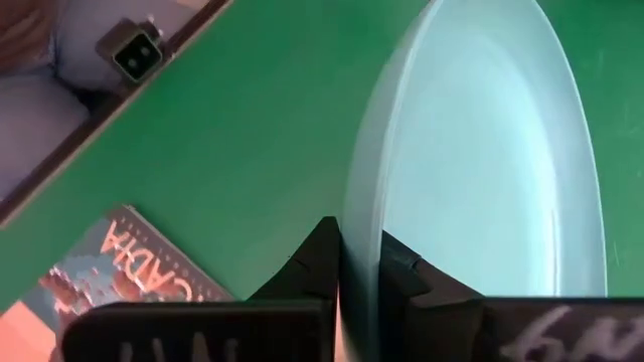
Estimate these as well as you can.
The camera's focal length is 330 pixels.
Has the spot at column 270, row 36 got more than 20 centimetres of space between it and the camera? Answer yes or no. yes
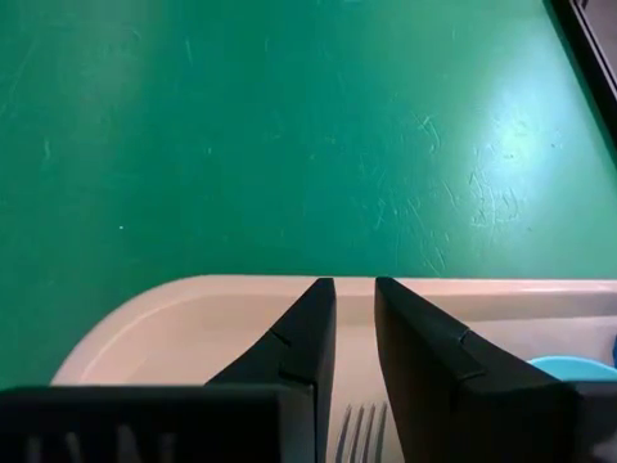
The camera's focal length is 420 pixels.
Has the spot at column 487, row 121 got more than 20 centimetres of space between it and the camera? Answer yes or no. yes
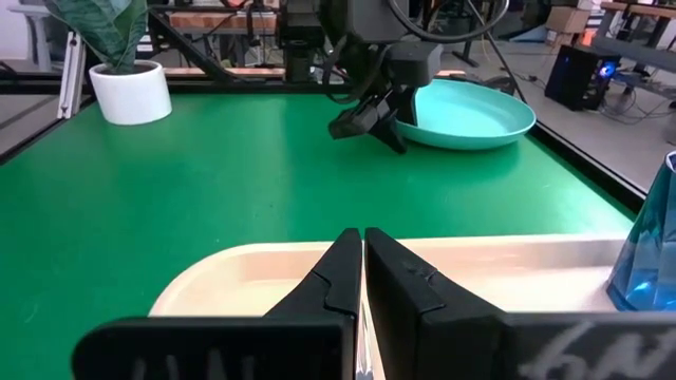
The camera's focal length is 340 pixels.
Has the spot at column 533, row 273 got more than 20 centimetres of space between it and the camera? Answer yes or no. yes
